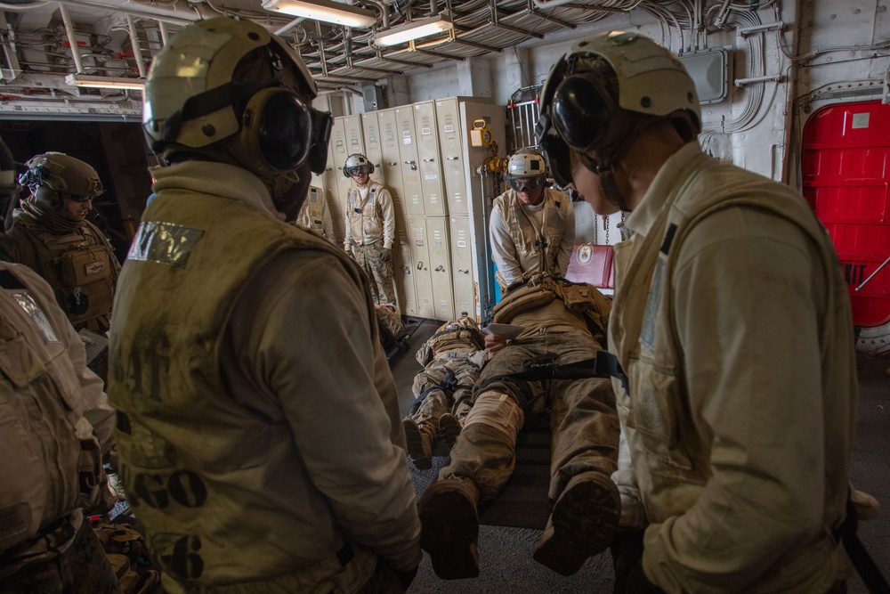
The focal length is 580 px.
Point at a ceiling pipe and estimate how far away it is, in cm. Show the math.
Location: (135, 45)
Edge pixels: (128, 14), (143, 77)
Size in the image = √((143 − 128)² + (77 − 14)²) = 65 px
True size ≈ 44.7 cm
Depth = focal length × true size / size in the image = 580 × 44.7 / 65 = 398.9 cm
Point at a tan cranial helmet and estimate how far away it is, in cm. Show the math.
Location: (235, 98)
Edge pixels: (151, 66), (329, 132)
Size in the image = √((329 − 151)² + (132 − 66)²) = 190 px
True size ≈ 31.8 cm
Depth = focal length × true size / size in the image = 580 × 31.8 / 190 = 97.1 cm
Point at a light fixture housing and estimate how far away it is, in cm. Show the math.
Location: (414, 30)
Edge pixels: (374, 41), (450, 20)
Size in the image = √((450 − 374)² + (41 − 20)²) = 79 px
True size ≈ 45.0 cm
Depth = focal length × true size / size in the image = 580 × 45.0 / 79 = 330.4 cm
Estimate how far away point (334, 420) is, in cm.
92.3
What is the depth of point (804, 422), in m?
0.78
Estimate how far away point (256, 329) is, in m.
0.88
